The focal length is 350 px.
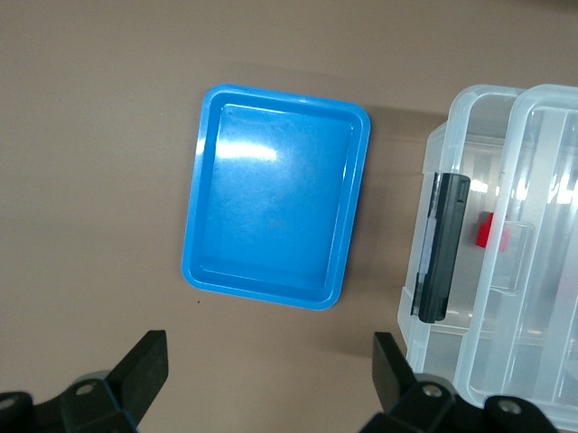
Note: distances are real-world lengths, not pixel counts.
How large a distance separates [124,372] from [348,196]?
46.8 cm

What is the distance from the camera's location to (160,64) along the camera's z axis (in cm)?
56.7

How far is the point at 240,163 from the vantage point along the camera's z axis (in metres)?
0.577

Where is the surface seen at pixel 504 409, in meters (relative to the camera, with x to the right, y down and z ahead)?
(0.057, 0.051, 0.094)

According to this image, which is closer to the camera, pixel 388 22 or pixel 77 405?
pixel 77 405

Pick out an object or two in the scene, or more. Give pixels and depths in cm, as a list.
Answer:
- tray [271, 207]: 58.3 cm
- handle [442, 248]: 40.6 cm

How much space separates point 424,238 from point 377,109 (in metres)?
0.241

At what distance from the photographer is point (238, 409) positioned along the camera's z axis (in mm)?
629

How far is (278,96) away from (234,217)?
8.15 inches

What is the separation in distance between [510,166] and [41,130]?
0.707 meters

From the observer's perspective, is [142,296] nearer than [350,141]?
No

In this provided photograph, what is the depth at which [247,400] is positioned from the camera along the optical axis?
24.67 inches

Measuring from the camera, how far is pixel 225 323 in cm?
61.2

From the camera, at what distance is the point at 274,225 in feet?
1.923

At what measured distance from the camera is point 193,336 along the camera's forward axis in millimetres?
617

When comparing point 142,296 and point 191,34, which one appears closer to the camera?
point 191,34

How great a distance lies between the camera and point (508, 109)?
1.392ft

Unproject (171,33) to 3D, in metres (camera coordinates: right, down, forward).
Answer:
(-0.195, -0.301, 0.560)
